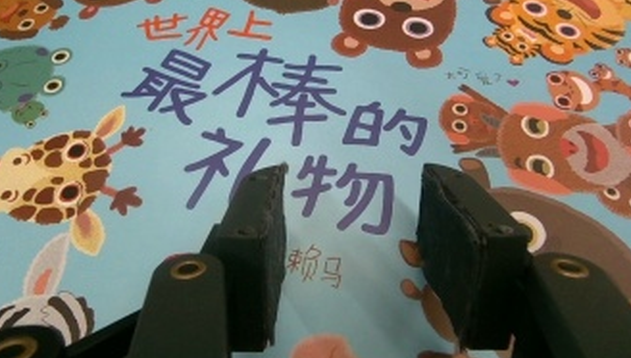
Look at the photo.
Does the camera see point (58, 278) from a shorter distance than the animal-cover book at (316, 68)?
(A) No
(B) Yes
(B)
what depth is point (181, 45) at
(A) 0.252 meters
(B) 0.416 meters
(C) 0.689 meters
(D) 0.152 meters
(D)
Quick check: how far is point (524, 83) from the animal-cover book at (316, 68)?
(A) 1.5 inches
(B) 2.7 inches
(B)
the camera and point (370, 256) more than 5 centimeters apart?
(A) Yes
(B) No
(A)
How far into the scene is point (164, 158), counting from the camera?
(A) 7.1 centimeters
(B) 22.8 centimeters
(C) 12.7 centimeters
(C)
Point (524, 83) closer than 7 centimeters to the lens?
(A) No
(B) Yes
(A)
